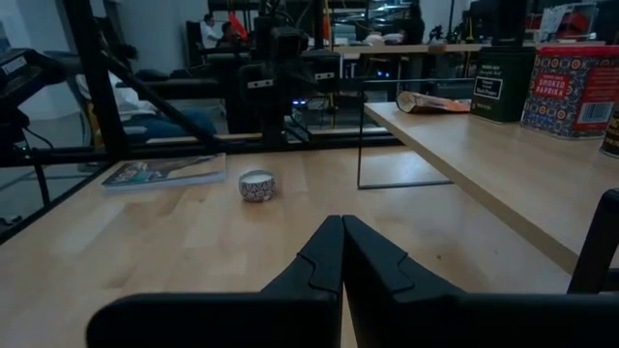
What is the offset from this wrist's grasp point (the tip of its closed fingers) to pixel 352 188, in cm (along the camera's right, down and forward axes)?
(6.0, 0.4, 44.7)

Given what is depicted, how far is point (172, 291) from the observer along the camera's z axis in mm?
331

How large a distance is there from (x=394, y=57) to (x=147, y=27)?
3.954 meters

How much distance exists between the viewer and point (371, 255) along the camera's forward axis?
0.242ft

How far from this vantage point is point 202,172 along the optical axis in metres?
0.614

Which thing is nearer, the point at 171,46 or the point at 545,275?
the point at 545,275

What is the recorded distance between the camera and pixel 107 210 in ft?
1.648

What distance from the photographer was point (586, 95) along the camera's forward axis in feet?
0.912

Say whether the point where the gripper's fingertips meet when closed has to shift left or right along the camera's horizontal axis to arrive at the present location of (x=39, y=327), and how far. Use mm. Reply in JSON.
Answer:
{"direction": "left", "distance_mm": 267}

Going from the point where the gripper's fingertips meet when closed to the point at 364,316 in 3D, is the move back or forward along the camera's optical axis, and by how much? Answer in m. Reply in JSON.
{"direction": "back", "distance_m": 0.032}

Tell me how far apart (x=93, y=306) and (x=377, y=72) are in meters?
3.050

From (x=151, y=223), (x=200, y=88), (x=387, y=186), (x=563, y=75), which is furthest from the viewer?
(x=200, y=88)

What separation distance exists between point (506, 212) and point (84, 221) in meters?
0.542

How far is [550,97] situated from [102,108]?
0.802 metres

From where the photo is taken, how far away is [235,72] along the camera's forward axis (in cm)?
110.8

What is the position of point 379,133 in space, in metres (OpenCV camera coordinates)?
(0.175, -0.108, 0.818)

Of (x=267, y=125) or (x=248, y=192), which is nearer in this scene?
(x=248, y=192)

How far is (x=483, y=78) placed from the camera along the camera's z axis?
38.7cm

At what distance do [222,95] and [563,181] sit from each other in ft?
3.606

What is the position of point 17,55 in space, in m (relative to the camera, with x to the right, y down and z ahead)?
(-0.630, -0.256, 0.666)

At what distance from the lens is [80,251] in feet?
1.310

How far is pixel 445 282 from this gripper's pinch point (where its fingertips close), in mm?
49

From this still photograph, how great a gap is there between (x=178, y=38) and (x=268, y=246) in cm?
545.9

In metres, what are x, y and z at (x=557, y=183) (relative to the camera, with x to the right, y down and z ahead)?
(0.169, 0.006, 0.214)

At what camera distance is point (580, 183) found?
0.698 ft

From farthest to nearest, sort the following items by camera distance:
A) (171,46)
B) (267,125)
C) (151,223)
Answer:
(171,46) > (267,125) > (151,223)

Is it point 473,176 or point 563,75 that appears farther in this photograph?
point 563,75
